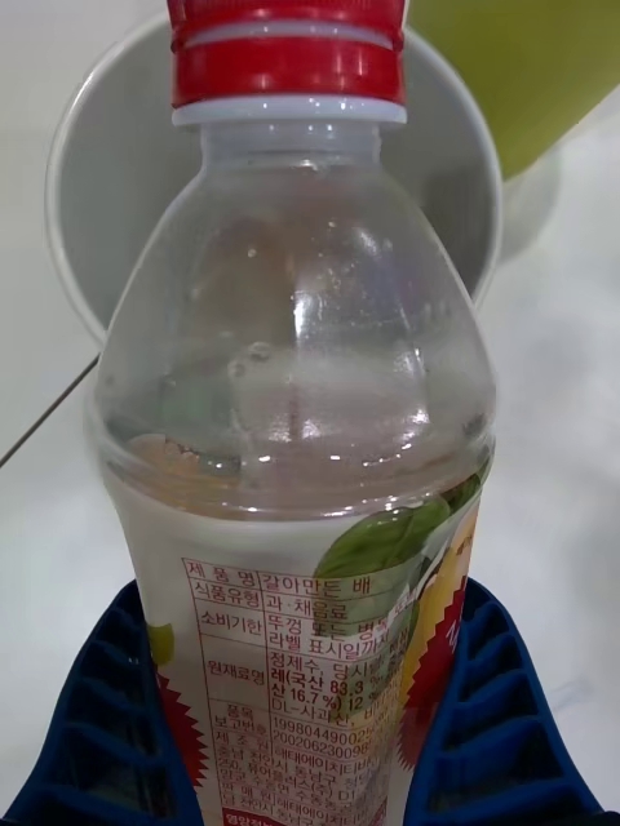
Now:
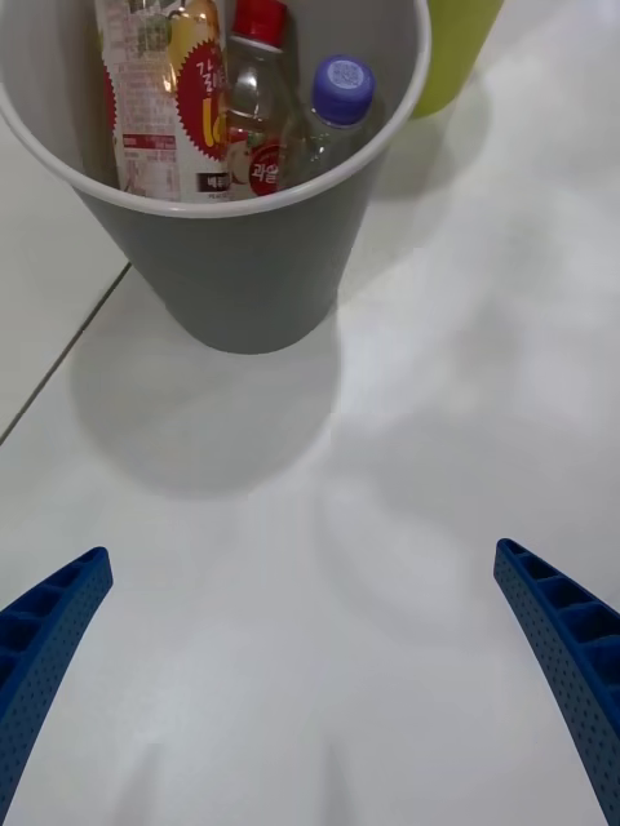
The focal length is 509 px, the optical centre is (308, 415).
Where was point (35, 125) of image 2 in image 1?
[87, 258]
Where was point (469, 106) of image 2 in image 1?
[540, 175]
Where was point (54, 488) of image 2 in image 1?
[59, 501]
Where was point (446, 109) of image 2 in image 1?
[515, 173]
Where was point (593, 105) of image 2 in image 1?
out of view
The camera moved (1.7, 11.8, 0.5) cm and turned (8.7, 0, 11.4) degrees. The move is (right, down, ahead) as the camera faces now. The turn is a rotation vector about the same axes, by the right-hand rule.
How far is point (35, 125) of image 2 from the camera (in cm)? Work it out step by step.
Same point in image 1: (87, 258)
Lens distortion: small
With the camera's turn undone = (87, 258) rotated by (-8.7, 0, -11.4) degrees = (75, 384)
Shift in y = 384 − 125 = 259 px
Pixels from centre = 384 − 415 = -31 px
Depth = (focal length × move down − pixels from centre × move ahead) / shift = (509 × 11.8 − (-31) × 0.5) / 259 = (6006.2 − (-15.5)) / 259 = 6021.7 / 259 = 23.2 cm
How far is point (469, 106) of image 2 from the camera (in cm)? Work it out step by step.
Same point in image 1: (540, 175)
Lens distortion: small
With the camera's turn undone = (540, 175) rotated by (-8.7, 0, -11.4) degrees = (484, 226)
Shift in y = 226 − 106 = 120 px
Pixels from centre = 226 − 415 = -189 px
Depth = (focal length × move down − pixels from centre × move ahead) / shift = (509 × 11.8 − (-189) × 0.5) / 120 = (6006.2 − (-94.5)) / 120 = 6100.7 / 120 = 50.8 cm
